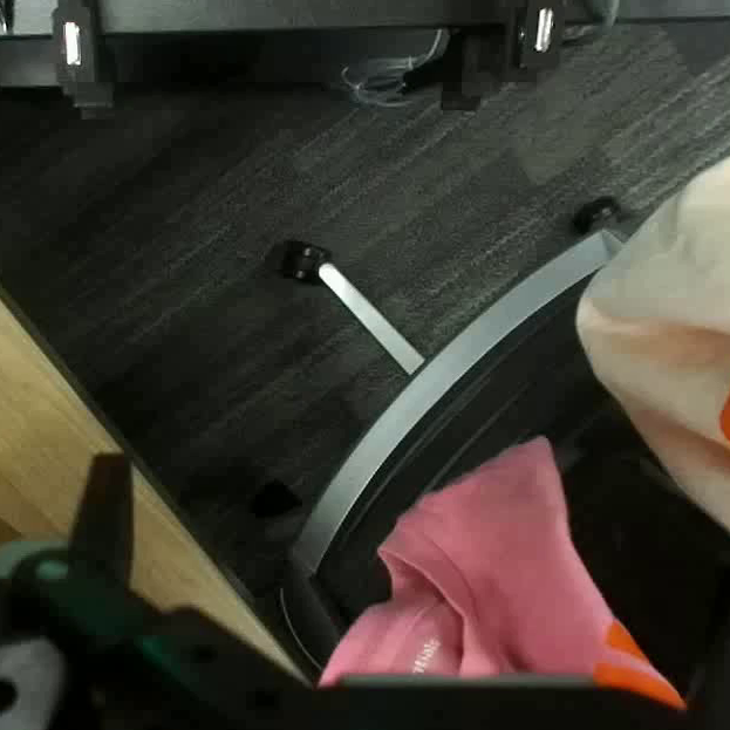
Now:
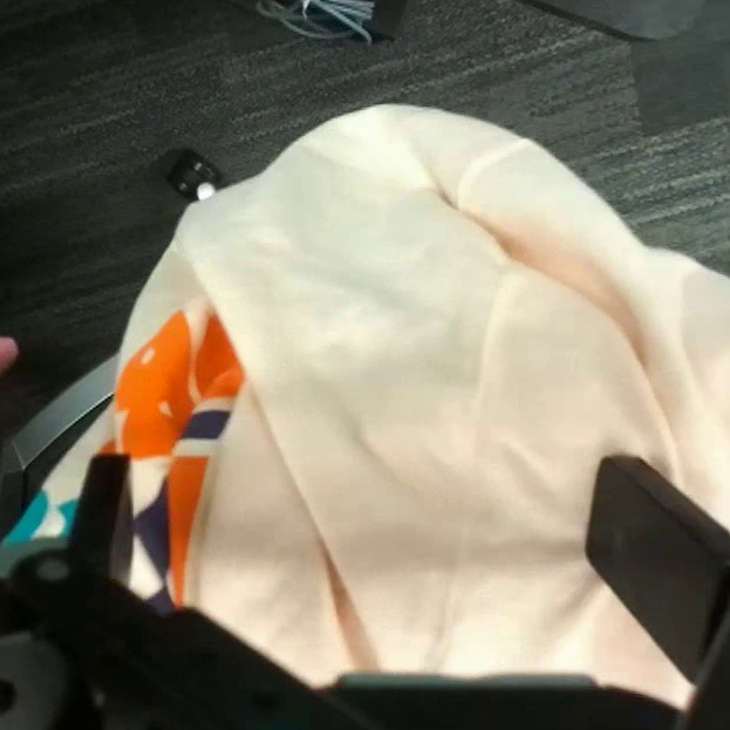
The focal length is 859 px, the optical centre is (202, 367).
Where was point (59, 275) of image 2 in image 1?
[209, 394]
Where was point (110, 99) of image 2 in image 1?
[205, 222]
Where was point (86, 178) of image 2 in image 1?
[206, 299]
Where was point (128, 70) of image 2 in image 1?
[213, 193]
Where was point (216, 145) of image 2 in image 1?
[311, 228]
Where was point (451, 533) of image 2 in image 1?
out of view
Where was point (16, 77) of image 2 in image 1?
[118, 235]
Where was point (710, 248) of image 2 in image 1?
out of view
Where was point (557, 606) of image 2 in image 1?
out of view
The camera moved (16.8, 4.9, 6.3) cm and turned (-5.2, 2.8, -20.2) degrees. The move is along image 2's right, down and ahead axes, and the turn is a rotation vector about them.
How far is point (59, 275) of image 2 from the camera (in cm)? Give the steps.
Same point in image 1: (209, 394)
Lens distortion: small
Corrected for the turn = (209, 394) rotated by (5.2, -2.8, 20.2) degrees = (172, 311)
Disparity in x = 172 − 59 = 113 px
Pixels from centre = 172 − 202 = -30 px
Depth = (focal length × move right − pixels from centre × move ahead) / disparity = (859 × 16.8 − (-30) × 6.3) / 113 = (14431.2 − (-189)) / 113 = 14620.2 / 113 = 129.4 cm
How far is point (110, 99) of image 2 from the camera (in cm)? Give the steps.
Same point in image 1: (205, 222)
Lens distortion: small
Corrected for the turn = (205, 222) rotated by (5.2, -2.8, 20.2) degrees = (228, 145)
Disparity in x = 228 − 110 = 118 px
Pixels from centre = 228 − 202 = 26 px
Depth = (focal length × move right − pixels from centre × move ahead) / disparity = (859 × 16.8 − 26 × 6.3) / 118 = (14431.2 − 163.8) / 118 = 14267.4 / 118 = 120.9 cm
